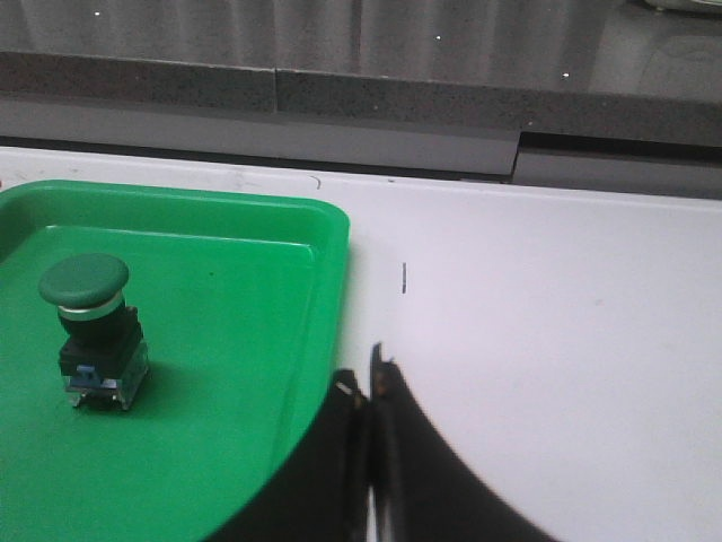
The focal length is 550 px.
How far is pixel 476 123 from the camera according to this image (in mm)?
497

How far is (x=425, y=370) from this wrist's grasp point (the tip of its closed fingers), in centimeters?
21.4

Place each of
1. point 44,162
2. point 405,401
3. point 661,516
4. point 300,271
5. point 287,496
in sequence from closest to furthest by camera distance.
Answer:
1. point 287,496
2. point 405,401
3. point 661,516
4. point 300,271
5. point 44,162

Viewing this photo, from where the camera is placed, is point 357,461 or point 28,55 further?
point 28,55

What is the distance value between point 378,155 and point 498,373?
0.276m

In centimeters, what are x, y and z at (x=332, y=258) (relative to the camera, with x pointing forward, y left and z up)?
(36.6, 1.7, 0.0)

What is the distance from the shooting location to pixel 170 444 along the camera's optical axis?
0.888ft

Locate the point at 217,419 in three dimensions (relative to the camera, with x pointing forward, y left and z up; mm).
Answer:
(284, 72, -82)

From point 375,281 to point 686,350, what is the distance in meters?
0.202

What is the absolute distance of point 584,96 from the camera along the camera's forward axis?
0.476m

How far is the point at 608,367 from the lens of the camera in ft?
1.095

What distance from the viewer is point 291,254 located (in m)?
0.415

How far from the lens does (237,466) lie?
26.3 centimetres

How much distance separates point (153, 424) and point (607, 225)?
39.1 centimetres

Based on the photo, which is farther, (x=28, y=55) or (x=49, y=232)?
(x=28, y=55)

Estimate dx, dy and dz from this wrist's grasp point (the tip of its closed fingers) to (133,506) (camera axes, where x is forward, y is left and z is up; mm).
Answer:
(127, 100, -76)

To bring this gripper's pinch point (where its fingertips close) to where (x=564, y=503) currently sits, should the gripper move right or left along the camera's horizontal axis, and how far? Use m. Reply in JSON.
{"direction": "right", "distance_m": 0.093}

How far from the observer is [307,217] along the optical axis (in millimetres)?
417

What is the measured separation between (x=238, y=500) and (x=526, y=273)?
0.853ft

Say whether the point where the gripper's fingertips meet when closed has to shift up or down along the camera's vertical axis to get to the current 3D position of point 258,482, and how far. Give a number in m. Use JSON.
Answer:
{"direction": "down", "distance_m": 0.071}

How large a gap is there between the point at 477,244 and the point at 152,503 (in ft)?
0.972

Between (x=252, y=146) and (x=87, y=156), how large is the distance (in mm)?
160

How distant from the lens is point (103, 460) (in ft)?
0.857

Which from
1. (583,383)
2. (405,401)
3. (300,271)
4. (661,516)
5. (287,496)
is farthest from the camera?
(300,271)

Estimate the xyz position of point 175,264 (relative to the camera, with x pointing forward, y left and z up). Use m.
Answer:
(0.394, 0.129, -0.005)

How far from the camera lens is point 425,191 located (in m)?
0.516

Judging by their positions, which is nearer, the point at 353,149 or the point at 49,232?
the point at 49,232
